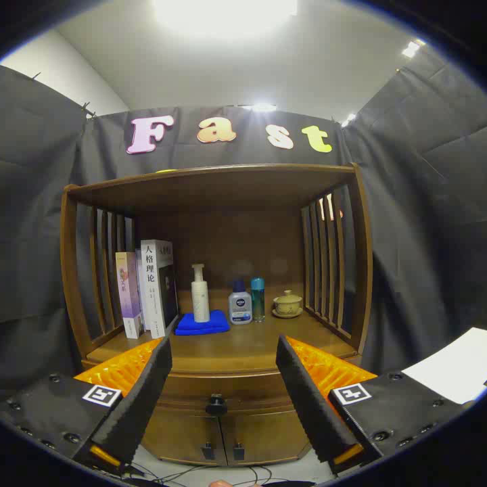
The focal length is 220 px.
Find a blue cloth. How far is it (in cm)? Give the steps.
Pixel: (217, 325)
Edges: (177, 326), (227, 320)
Apparent size = sqrt((227 - 177)**2 + (326 - 320)**2) = 50 px
Real size ~ 12.8 cm
Distance from the camera = focal length * real size / apparent size = 220 * 12.8 / 50 = 56.3 cm
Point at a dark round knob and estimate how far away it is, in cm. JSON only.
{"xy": [217, 408], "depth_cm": 27.9}
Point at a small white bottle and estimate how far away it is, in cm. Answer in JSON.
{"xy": [199, 285], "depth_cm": 58.2}
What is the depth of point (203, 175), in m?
0.35
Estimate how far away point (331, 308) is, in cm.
47.0
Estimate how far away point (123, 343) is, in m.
0.44
